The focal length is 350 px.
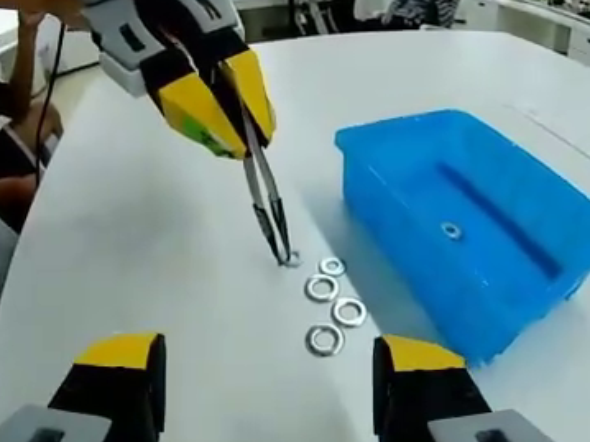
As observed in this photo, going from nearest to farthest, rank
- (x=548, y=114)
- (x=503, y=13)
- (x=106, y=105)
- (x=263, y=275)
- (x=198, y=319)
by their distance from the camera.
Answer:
(x=198, y=319) < (x=263, y=275) < (x=548, y=114) < (x=106, y=105) < (x=503, y=13)

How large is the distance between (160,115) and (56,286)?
26.9 centimetres

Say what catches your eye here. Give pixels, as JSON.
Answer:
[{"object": "tweezers", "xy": [268, 197]}]

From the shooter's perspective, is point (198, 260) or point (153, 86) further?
point (198, 260)

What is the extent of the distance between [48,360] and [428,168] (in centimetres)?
30.7

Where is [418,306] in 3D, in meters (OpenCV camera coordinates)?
(0.069, 0.049, 0.184)

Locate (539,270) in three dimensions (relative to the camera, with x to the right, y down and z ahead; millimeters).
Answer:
(163, 38, 189)

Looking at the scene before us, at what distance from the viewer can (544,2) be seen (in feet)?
10.727

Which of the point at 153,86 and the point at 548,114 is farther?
the point at 548,114

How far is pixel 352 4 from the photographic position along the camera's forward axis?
211.1cm

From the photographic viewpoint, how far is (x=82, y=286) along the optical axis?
0.196 meters

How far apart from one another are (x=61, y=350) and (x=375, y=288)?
0.187 m

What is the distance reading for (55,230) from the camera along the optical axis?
237mm

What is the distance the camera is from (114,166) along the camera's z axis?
1.015 feet

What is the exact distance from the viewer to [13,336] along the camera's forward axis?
6.30 inches

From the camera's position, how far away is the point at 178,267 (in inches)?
8.34

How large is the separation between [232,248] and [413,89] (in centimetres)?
34.8

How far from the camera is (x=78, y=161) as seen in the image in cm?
32.1
